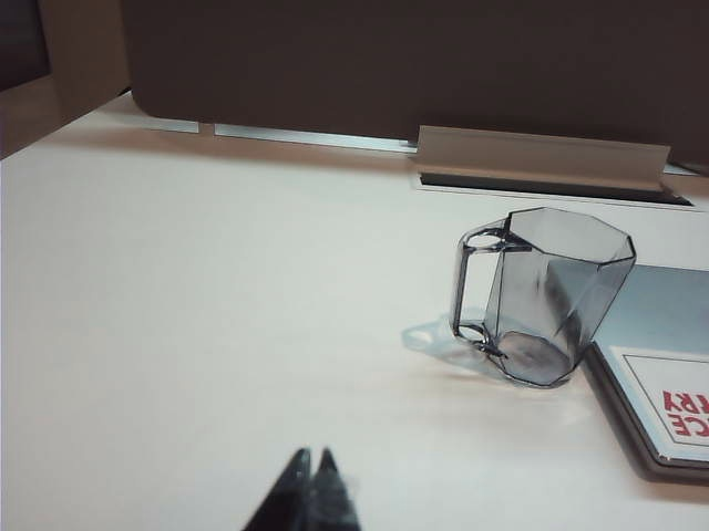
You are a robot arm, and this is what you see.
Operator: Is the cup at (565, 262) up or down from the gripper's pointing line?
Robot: down
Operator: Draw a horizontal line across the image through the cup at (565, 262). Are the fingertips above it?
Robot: no
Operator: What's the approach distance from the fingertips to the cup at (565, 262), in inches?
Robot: 7.5 inches
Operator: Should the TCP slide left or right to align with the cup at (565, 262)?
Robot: right
